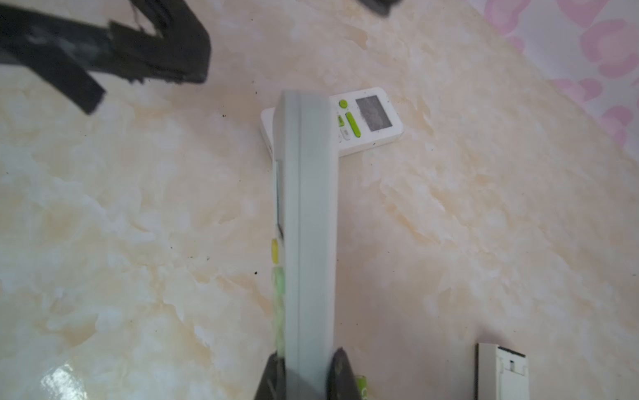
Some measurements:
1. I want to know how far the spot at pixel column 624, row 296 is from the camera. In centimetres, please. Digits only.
31.2
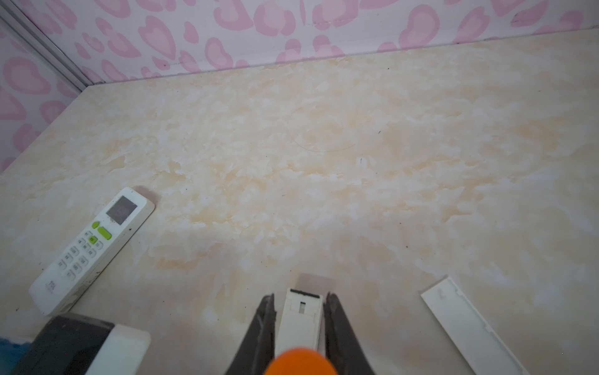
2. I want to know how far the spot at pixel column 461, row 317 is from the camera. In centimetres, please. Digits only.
15.9
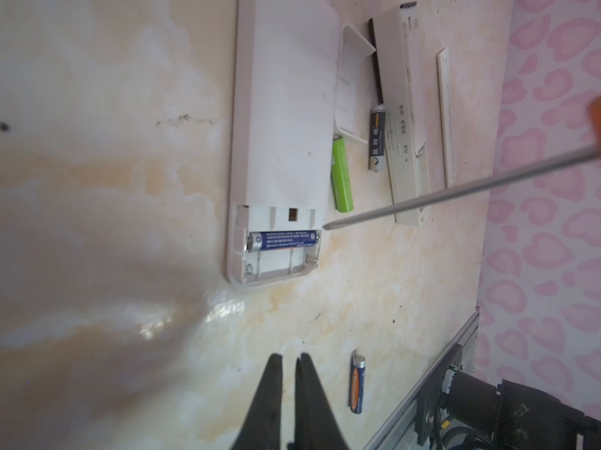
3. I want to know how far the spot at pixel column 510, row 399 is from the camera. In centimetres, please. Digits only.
33.6
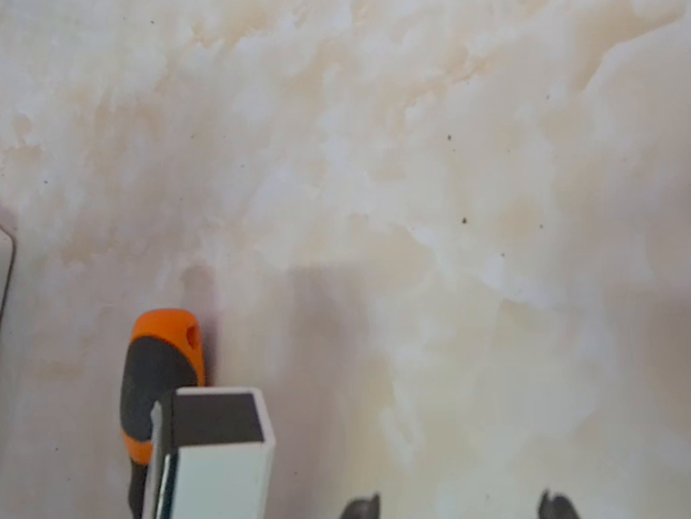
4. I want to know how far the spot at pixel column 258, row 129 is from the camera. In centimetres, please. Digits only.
22.1
